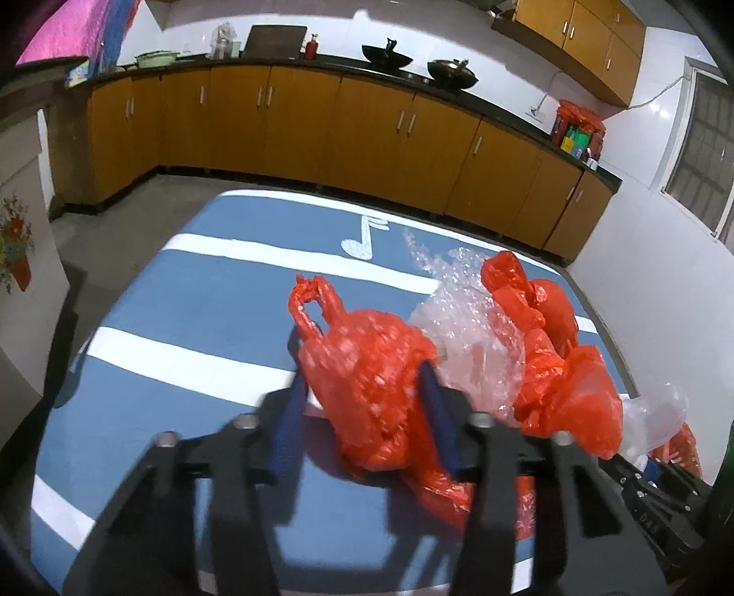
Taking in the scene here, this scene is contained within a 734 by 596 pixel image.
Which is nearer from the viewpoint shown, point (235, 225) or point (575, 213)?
point (235, 225)

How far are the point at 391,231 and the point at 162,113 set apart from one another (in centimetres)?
179.8

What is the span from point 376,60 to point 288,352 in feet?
5.559

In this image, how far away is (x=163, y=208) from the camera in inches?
43.57

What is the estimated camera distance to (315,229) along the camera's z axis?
301 millimetres

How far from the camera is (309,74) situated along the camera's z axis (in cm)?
105.1

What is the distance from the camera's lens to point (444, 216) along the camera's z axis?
1631mm

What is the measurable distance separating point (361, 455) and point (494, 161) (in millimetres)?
1644

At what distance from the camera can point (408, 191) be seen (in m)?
1.496

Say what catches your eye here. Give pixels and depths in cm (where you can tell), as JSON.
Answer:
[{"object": "crumpled red plastic bag", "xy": [367, 367], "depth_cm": 10.9}, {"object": "clear crinkled wrap", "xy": [464, 335]}, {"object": "blue striped table", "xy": [207, 312], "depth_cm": 18.5}]

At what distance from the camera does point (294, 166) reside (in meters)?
1.405

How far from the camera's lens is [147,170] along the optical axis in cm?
122.1

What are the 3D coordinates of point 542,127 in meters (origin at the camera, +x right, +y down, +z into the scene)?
(1.353, -1.320, 1.541)

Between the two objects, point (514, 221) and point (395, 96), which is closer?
point (395, 96)

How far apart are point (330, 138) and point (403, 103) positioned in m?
0.425

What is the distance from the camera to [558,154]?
1.220 m

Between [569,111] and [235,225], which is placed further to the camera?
[569,111]

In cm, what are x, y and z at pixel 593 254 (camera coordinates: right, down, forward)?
(162.9, -32.3, 150.9)
